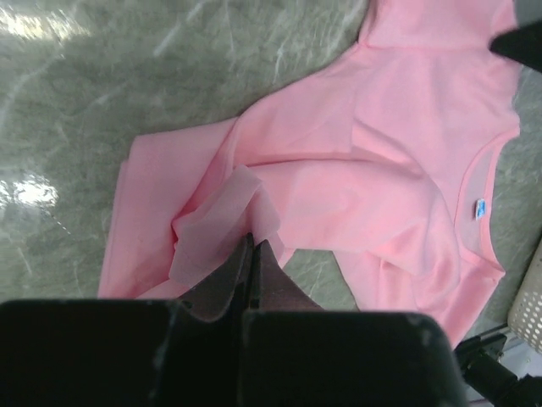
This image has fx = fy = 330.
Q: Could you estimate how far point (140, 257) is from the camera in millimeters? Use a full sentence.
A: The distance between the lens and point (140, 257) is 232mm.
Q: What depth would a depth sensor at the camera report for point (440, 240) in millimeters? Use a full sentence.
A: Point (440, 240) lies at roughly 367mm from the camera.
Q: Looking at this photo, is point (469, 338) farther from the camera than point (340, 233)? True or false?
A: true
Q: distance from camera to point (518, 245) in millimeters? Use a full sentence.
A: By my estimate, point (518, 245) is 522mm from the camera.
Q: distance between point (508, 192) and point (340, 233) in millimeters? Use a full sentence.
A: distance from point (508, 192) to point (340, 233) is roughly 319mm
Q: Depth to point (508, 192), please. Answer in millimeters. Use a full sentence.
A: Point (508, 192) appears at a camera distance of 448mm.
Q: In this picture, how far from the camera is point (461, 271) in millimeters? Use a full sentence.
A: The scene depth at point (461, 271) is 440mm.
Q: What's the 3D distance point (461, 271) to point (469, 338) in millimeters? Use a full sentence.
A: The distance separating point (461, 271) and point (469, 338) is roughly 207mm.
